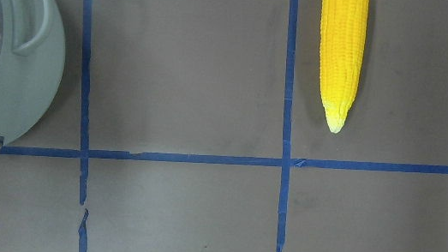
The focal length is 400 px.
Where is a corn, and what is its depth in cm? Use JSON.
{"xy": [344, 12], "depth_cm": 42.3}
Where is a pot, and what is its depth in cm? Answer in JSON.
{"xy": [20, 21], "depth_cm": 35.0}
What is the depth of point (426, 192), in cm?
48.4
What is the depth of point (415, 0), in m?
0.463
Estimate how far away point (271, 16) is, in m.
0.465
